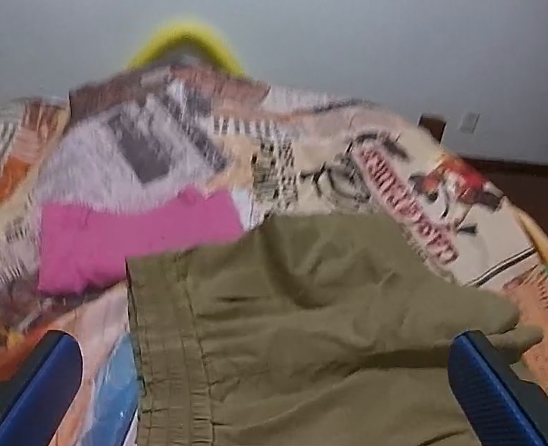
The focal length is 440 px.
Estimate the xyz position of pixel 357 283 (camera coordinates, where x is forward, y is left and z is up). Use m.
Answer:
(0.437, -0.084, -0.060)

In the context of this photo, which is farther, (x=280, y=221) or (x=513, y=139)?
(x=513, y=139)

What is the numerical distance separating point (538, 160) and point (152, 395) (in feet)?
7.720

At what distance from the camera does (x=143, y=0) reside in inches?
52.11

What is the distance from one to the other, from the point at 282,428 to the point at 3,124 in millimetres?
928

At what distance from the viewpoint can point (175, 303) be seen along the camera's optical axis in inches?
15.44

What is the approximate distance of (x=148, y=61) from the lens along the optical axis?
4.745ft

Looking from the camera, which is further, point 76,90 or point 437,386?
point 76,90

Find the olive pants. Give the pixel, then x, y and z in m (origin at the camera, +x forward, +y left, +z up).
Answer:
[321,437], at (0.282, -0.033, -0.150)

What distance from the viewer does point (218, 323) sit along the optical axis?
37.3 centimetres

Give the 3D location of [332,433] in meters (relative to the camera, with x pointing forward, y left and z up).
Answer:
(0.289, -0.042, -0.151)

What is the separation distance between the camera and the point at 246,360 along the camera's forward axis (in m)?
0.335

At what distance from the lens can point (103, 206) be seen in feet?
1.934

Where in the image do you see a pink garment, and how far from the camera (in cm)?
(126, 243), 49.8 cm

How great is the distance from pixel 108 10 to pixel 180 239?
1203mm

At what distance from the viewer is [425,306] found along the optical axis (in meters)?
0.415

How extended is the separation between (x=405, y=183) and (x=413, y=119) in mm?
1243

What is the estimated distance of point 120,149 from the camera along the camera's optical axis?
67.5 centimetres

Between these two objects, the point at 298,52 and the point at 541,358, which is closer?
the point at 541,358
